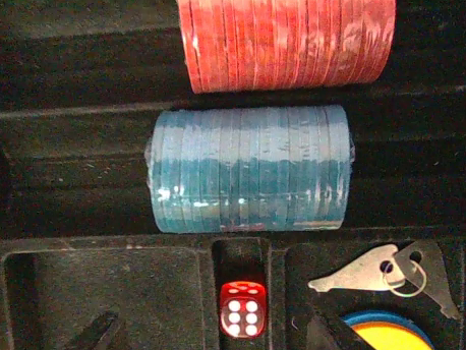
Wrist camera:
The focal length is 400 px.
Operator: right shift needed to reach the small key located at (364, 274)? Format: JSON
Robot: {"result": true}
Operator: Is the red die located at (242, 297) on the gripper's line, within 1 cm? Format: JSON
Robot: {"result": false}
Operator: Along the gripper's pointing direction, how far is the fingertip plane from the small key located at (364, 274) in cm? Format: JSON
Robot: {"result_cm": 5.0}
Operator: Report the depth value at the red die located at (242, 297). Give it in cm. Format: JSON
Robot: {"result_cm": 13.8}
